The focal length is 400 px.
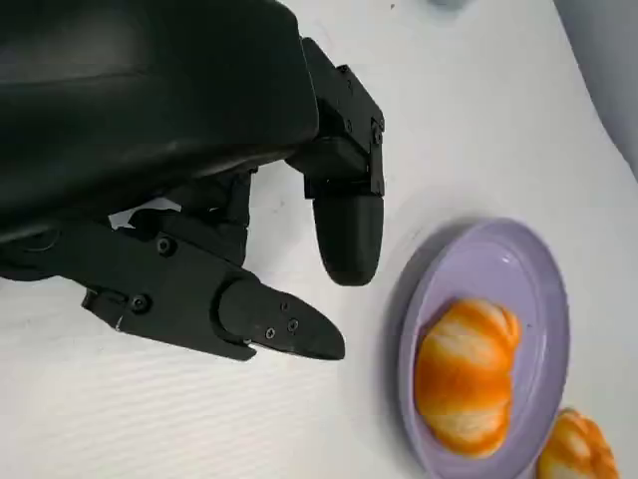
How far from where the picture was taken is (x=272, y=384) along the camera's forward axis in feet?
0.69

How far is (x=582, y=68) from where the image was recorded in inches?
16.95

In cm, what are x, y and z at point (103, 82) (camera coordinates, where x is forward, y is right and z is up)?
(5.5, -3.1, 2.2)

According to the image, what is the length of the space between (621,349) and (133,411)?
1.742 ft

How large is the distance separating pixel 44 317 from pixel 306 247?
12.5 cm

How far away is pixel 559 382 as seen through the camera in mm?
332

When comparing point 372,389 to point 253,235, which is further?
point 372,389

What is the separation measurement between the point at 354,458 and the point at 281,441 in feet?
0.18

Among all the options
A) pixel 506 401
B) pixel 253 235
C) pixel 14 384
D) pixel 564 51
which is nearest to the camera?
pixel 14 384

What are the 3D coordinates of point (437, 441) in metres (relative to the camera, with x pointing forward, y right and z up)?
(0.266, 0.077, -0.137)

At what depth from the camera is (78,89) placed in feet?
0.17

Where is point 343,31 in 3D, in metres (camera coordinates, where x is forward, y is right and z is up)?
(0.234, 0.011, 0.126)

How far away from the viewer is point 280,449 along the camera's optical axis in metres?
0.21

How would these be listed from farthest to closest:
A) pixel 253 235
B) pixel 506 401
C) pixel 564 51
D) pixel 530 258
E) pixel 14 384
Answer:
pixel 564 51, pixel 530 258, pixel 506 401, pixel 253 235, pixel 14 384

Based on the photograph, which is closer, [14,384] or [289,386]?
[14,384]

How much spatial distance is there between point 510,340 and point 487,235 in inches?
3.08

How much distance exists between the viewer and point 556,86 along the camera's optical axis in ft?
1.23

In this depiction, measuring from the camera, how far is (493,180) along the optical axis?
0.32 m

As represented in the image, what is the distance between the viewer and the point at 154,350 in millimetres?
178

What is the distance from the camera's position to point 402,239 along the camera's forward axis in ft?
0.86

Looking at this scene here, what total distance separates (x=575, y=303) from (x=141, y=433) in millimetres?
408

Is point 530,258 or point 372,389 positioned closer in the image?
point 372,389

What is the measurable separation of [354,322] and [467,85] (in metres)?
0.20
